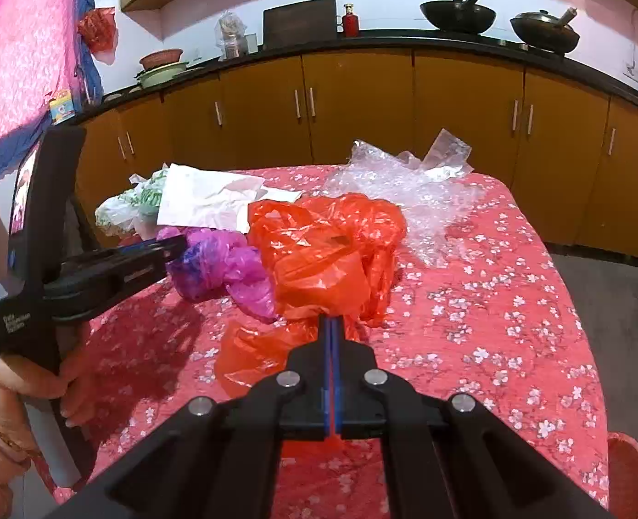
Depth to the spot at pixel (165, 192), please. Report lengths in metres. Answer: around 0.251 m
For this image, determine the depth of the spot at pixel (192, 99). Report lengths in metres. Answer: around 1.030 m
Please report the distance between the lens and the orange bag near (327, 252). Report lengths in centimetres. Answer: around 13.0 cm
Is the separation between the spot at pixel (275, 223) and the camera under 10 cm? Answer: nope
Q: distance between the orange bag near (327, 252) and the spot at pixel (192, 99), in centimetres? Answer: around 128.6 cm
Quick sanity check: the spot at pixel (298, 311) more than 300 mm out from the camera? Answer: nope
